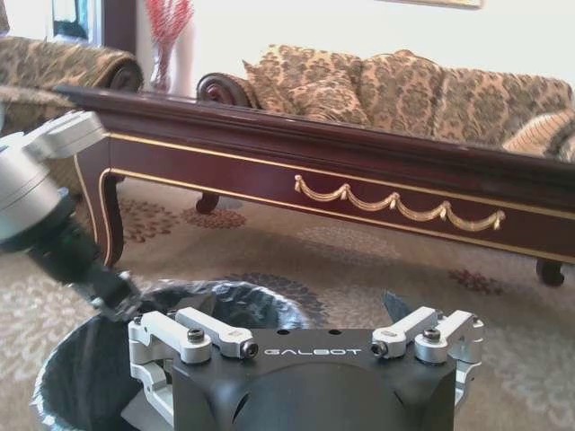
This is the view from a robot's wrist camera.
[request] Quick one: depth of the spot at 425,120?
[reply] 2301 millimetres
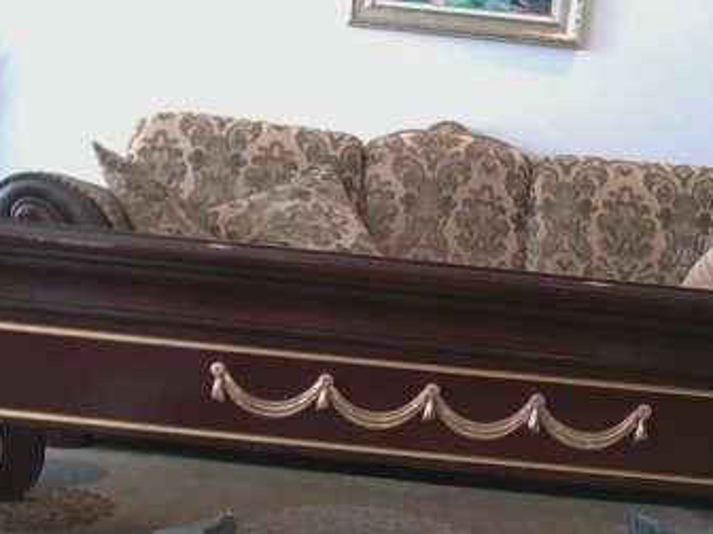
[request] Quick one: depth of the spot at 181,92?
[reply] 2985 millimetres
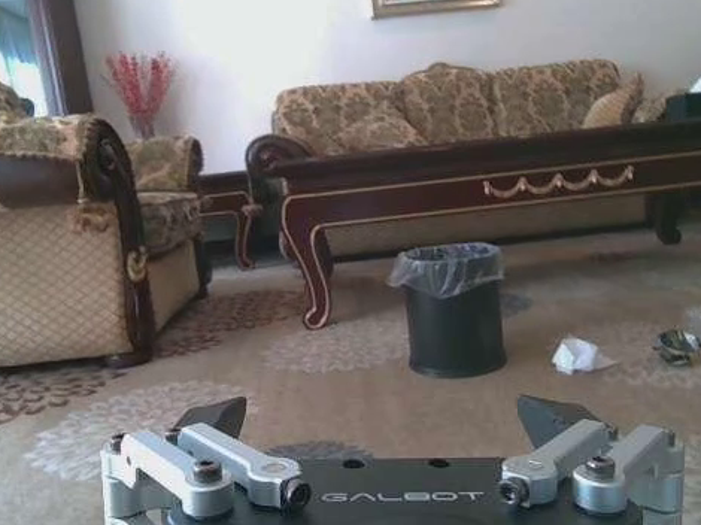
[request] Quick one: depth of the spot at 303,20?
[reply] 3630 millimetres
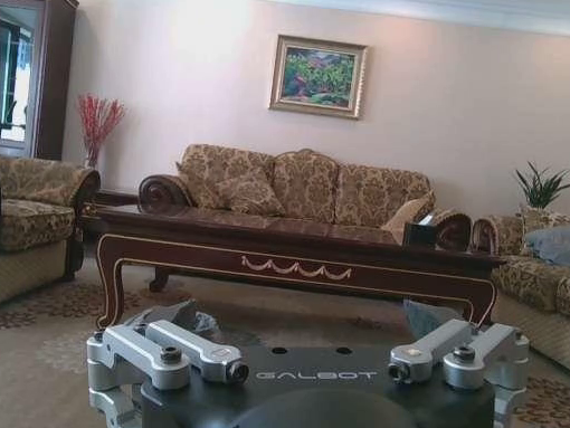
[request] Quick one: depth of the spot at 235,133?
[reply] 3845 millimetres
